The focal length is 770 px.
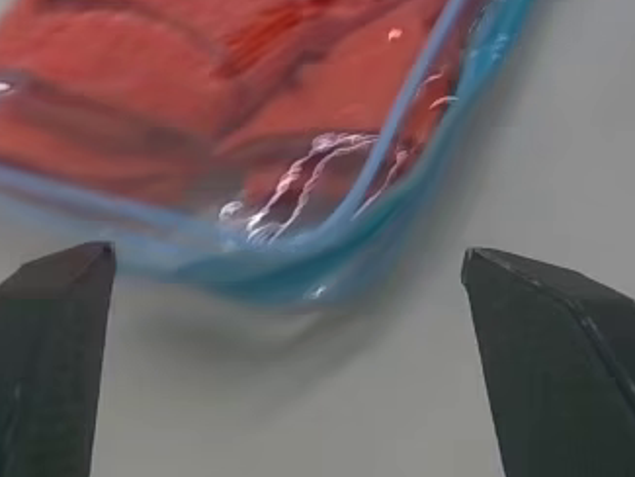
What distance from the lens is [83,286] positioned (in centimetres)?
8.2

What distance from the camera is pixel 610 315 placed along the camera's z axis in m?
0.077

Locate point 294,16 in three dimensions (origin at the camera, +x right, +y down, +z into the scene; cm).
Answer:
(-0.7, -6.2, 21.6)

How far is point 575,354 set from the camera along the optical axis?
0.075m

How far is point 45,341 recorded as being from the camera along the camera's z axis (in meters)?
0.069

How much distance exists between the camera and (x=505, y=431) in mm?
92

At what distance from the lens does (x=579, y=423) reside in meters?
0.074

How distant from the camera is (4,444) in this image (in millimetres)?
59

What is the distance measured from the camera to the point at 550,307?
80 millimetres

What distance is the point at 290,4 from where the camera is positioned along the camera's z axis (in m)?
0.218
